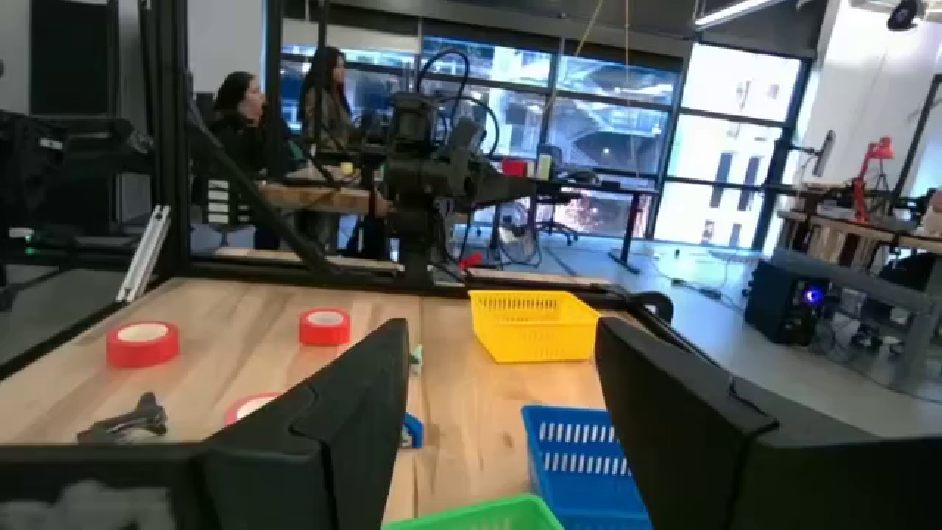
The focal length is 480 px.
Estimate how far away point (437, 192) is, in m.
0.606
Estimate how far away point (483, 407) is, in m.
0.469
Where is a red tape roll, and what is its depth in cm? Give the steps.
Pixel: (326, 323)
Edges: (299, 327), (349, 327)
Span in the image = 349 − 299 = 50 px
Real span ≈ 5.6 cm
Depth = focal length × real span / span in the image = 480 × 5.6 / 50 = 53.8 cm
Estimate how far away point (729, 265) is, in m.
4.218
